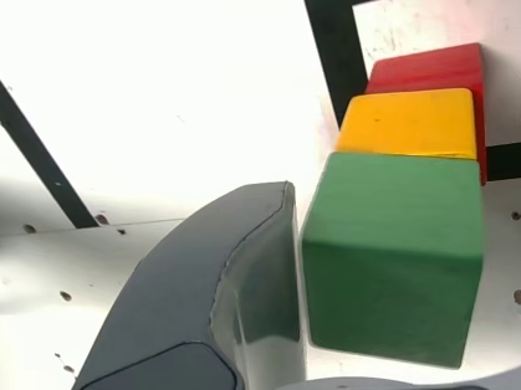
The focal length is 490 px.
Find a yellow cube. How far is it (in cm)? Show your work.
Pixel: (427, 122)
Edge pixels: (345, 116), (474, 124)
Size in the image = √((474 − 345)² + (124 − 116)²) = 129 px
Real size ≈ 3.9 cm
Distance = focal length × real size ÷ size in the image = 490 × 3.9 ÷ 129 = 14.8 cm
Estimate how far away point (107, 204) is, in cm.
29.4
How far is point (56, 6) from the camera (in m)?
0.218
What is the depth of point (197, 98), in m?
0.231
